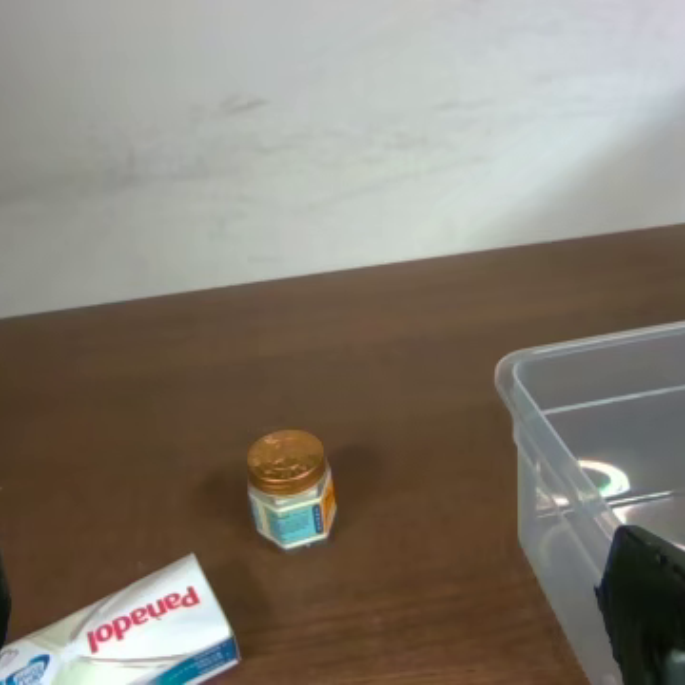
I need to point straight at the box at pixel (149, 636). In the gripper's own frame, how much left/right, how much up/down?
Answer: 2.6 in to the left, then 6.0 in down.
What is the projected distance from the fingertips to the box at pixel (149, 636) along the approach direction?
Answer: ~4.2 in.
